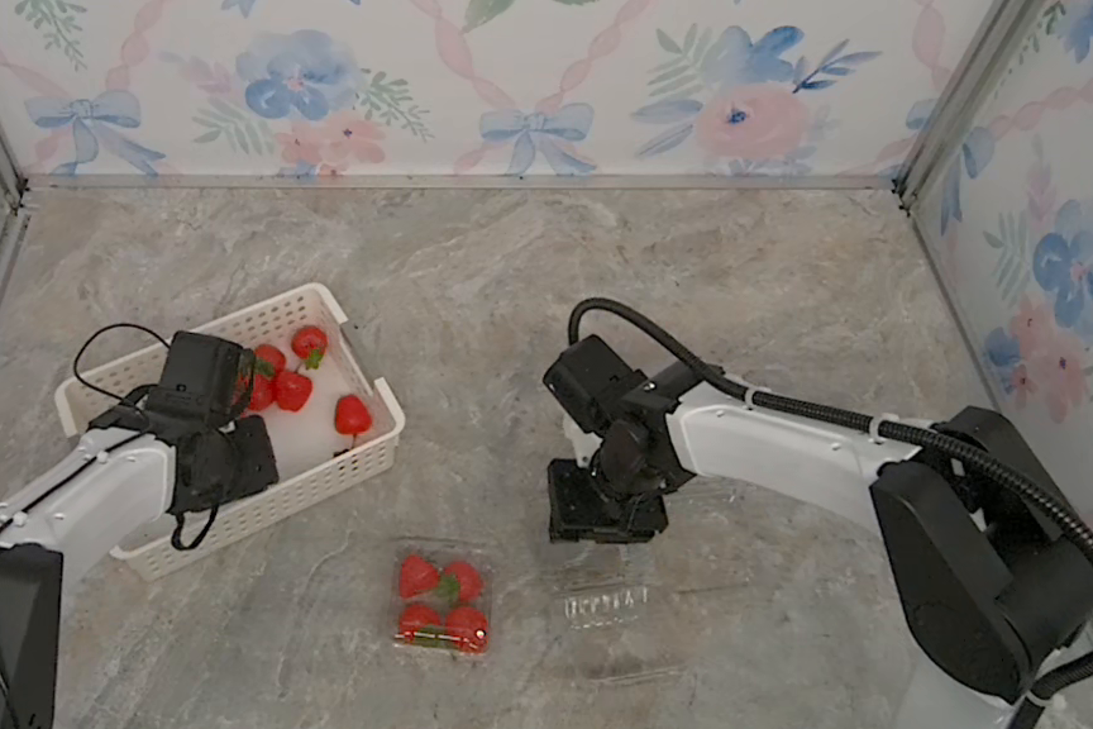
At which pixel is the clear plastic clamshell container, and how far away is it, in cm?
(444, 603), 87.1 cm
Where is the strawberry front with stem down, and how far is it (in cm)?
(421, 623), 84.3 cm
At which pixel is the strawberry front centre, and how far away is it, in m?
(467, 628), 0.838 m
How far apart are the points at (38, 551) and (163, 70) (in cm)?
76.3
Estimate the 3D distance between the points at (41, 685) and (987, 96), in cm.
116.5
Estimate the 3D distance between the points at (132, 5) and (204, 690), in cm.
72.4
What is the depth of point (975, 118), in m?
1.145
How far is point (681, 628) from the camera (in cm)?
88.0
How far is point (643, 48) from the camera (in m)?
1.115
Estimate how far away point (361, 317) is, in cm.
110.7
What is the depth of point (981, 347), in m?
1.137
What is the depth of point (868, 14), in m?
1.079
